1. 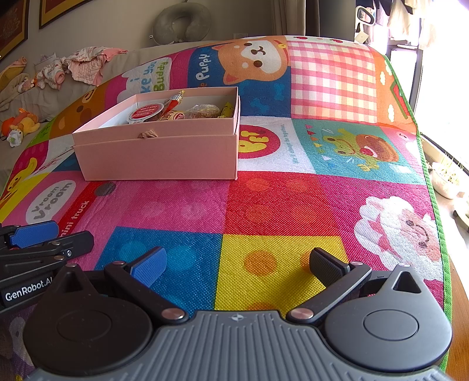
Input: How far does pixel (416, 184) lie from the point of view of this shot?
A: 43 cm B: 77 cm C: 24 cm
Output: C
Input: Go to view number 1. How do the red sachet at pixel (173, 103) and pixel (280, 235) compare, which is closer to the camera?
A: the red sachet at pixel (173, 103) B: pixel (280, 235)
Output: B
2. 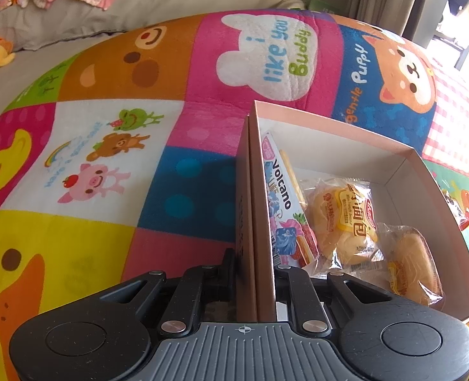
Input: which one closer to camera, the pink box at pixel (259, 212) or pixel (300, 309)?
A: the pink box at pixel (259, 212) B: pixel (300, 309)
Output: B
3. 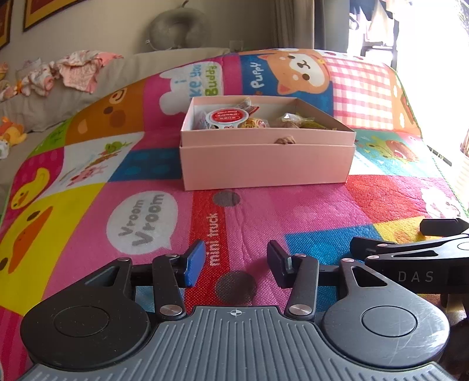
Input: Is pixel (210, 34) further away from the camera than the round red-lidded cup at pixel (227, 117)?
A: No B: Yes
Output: B
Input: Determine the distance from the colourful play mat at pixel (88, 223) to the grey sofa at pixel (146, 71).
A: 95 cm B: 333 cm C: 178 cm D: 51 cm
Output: A
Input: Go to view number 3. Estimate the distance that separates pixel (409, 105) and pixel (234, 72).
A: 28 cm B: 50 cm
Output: B
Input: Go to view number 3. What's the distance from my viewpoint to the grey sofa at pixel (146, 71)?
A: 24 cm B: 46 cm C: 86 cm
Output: C
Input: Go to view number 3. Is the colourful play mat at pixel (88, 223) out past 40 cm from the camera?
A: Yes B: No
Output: B
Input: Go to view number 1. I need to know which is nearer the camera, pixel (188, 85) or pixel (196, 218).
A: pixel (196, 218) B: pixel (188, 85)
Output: A
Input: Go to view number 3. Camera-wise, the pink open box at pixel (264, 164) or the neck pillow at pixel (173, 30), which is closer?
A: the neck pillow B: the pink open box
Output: B
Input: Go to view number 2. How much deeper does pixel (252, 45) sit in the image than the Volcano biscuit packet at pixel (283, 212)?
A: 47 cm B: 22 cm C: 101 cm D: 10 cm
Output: D
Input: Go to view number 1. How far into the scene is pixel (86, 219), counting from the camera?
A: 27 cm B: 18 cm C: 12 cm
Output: B
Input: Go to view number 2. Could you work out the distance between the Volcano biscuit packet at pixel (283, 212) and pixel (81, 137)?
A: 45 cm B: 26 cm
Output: B
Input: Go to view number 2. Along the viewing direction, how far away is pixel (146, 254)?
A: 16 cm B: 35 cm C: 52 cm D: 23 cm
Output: A
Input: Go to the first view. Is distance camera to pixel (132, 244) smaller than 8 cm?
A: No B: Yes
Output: A
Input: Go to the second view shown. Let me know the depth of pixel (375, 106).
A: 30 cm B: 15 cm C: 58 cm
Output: A
